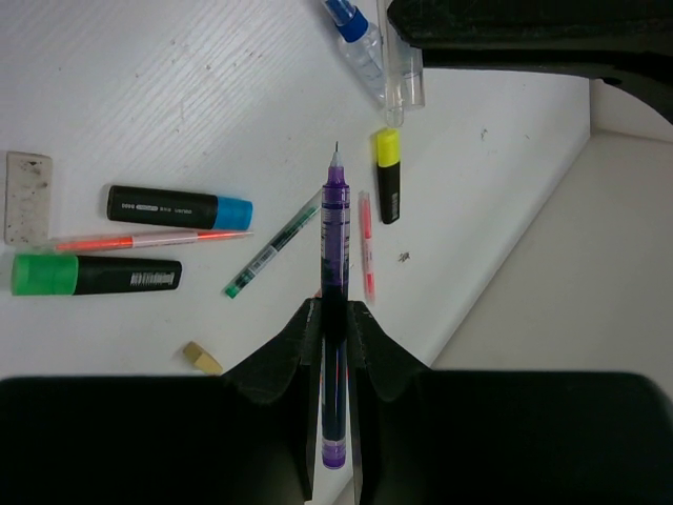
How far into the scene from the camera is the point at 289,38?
318 mm

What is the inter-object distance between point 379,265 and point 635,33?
1.325ft

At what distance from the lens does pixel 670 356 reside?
1.847 ft

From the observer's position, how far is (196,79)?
0.283m

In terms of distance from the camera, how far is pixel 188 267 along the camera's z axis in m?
0.333

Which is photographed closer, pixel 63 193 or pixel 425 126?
pixel 63 193

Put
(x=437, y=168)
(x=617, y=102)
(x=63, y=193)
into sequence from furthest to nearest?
1. (x=617, y=102)
2. (x=437, y=168)
3. (x=63, y=193)

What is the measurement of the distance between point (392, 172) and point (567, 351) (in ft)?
1.389

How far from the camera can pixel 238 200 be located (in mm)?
329

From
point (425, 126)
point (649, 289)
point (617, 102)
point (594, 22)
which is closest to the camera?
point (594, 22)

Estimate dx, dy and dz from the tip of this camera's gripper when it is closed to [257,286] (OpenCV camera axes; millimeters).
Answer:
(-71, 13, 238)

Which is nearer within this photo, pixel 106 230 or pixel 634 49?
pixel 634 49

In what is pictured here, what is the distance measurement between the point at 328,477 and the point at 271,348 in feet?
1.978

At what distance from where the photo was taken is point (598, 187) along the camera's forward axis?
29.22 inches

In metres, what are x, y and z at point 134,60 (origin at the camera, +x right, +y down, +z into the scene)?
(-0.123, -0.118, 0.255)

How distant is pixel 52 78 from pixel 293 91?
169mm

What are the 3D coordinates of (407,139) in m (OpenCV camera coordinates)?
(0.081, -0.121, 0.452)

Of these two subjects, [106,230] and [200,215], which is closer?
[106,230]

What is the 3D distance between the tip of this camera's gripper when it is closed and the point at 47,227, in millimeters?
203

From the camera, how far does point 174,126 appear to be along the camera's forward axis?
0.937ft

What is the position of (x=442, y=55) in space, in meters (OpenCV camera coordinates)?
(0.034, -0.061, 0.128)

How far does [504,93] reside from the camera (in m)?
0.547

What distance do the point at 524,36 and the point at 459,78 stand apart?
0.397m

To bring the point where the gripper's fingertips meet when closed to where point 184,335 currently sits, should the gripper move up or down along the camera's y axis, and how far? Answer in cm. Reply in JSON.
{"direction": "down", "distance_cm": 5.1}

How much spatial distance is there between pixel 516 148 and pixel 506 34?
0.573 metres

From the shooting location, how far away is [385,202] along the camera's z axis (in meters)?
0.452

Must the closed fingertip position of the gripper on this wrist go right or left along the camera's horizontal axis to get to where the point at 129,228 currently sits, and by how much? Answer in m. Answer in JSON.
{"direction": "left", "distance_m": 0.143}
